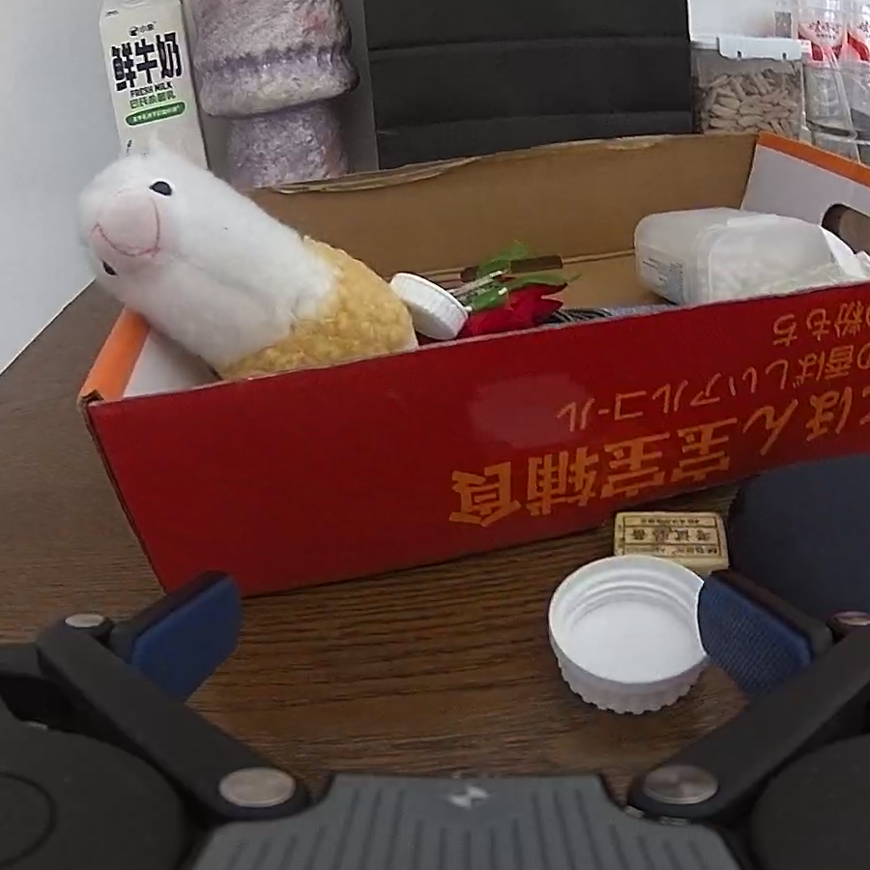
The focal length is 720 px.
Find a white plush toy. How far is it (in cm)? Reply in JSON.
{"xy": [259, 299], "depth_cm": 20.3}
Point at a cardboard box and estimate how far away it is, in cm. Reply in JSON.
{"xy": [441, 451], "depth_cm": 18.3}
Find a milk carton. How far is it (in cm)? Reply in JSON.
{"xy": [140, 24], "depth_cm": 49.4}
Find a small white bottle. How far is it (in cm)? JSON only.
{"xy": [806, 2], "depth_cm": 55.0}
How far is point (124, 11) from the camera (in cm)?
48.7
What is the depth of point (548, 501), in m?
0.201
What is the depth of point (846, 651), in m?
0.083
